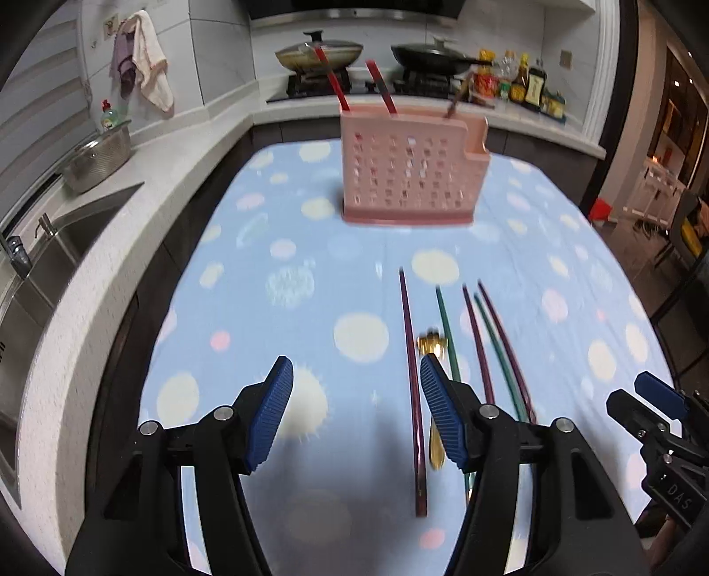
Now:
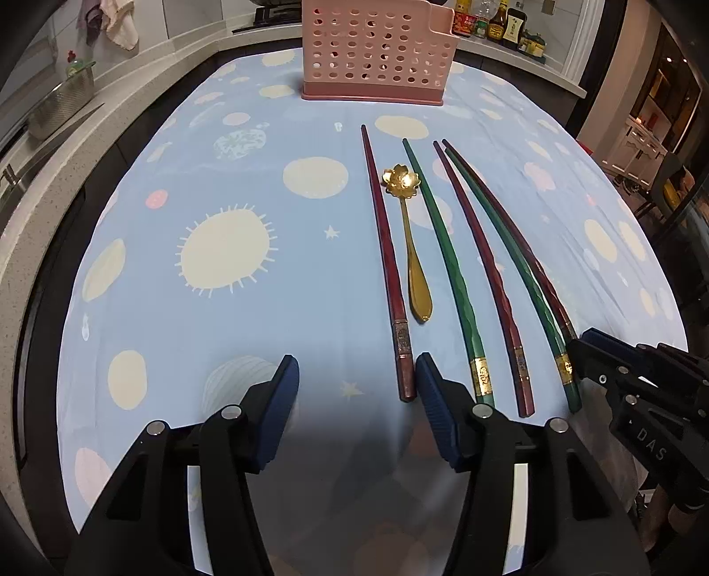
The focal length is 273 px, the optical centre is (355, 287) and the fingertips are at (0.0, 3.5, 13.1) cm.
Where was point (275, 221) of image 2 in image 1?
[331, 384]
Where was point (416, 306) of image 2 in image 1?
[433, 458]
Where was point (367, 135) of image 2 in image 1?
[405, 285]
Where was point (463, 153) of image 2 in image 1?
[488, 291]
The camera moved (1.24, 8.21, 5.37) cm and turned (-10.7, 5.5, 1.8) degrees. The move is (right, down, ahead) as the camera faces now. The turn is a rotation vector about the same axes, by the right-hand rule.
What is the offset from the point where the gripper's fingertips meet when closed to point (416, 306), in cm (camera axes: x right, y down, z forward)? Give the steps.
In image 1: (433, 458)
Lens distortion: too large to triangulate
Depth ≈ 14.1 cm
Right of the camera = (x − centre x) × depth ÷ focal length = (416 − 355) × 14.1 ÷ 273 = 3.2 cm
Down from the camera = (y − centre y) × depth ÷ focal length = (306 − 287) × 14.1 ÷ 273 = 1.0 cm
From the fingertips = (right, down, depth) − fingertips = (3.2, 1.0, 14.1) − (0.0, 3.5, 13.1) = (3.2, -2.5, 1.0) cm
Would closing now pinch that exact spot? no
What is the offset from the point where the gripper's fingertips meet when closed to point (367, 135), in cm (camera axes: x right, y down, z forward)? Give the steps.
In image 1: (405, 285)
Lens distortion: too large to triangulate
Depth ≈ 22.5 cm
Right of the camera ≈ 1.2 cm
Down from the camera ≈ -14.1 cm
From the fingertips = (right, down, depth) − fingertips = (1.2, -14.1, 22.5) − (0.0, 3.5, 13.1) = (1.2, -17.6, 9.4) cm
Would closing now pinch that exact spot? no
